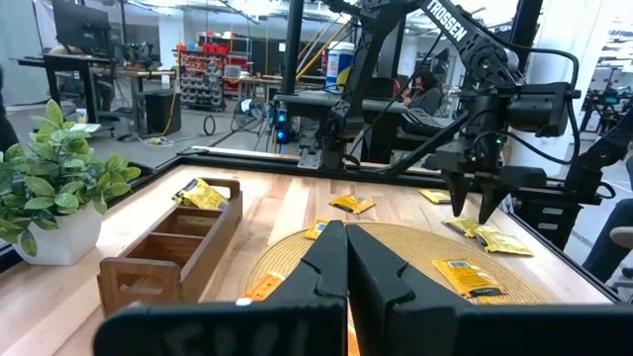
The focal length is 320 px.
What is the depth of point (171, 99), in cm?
373.7
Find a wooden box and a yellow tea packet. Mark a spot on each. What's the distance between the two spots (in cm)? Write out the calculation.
Wooden box: at (161, 272), depth ≈ 30.1 cm
Yellow tea packet: at (438, 197), depth ≈ 72.9 cm
Difference in the image plane ≈ 42.4 cm
Depth difference = 72.9 - 30.1 = 42.8 cm
Straight-line distance = √(difference in the image plane² + depth difference²) = √(42.4² + 42.8²) = 60.2 cm
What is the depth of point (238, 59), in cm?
436.7
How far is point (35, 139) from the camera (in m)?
0.400
